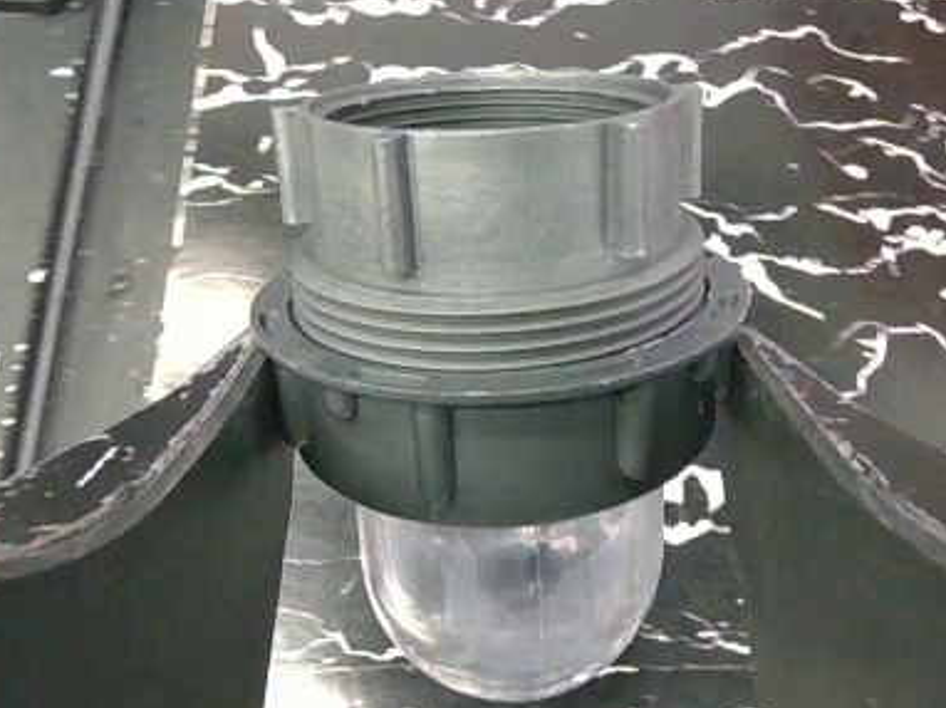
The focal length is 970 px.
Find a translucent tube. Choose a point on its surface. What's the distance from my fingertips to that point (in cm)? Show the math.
Where the fingertips would meet: pixel (518, 340), depth: about 14.9 cm
Translucent tube: pixel (523, 612), depth: about 12.9 cm
Forward = object depth - fingertip depth = 12.9 - 14.9 = -2.0 cm
Right of the fingertips: about 0.1 cm
Down from the fingertips: about 3.4 cm
Straight-line distance = sqrt(forward^2 + right^2 + down^2) = sqrt((-2.0)^2 + 0.1^2 + 3.4^2) = 3.9 cm
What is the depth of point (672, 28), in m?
0.40
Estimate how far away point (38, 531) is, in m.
0.07
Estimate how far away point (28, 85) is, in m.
0.35
